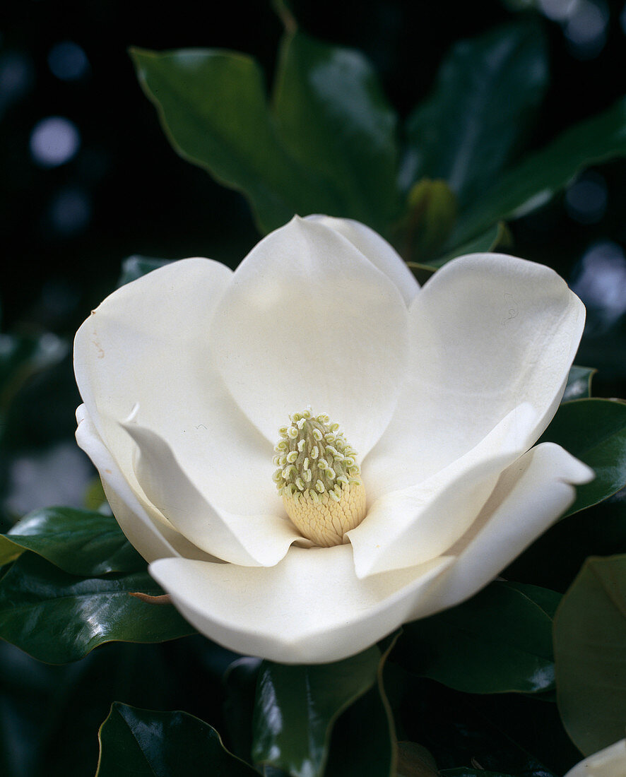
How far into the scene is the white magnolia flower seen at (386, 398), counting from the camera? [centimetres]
Approximately 44.3 cm.
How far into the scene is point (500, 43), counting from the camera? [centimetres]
Approximately 63.8 cm.
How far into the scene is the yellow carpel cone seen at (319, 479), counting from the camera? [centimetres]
Approximately 42.1 cm.
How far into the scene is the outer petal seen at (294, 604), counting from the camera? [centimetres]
Approximately 37.4 cm.
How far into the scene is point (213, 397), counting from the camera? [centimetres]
Approximately 44.3 cm.
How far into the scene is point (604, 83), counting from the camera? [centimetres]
Approximately 66.2 cm.
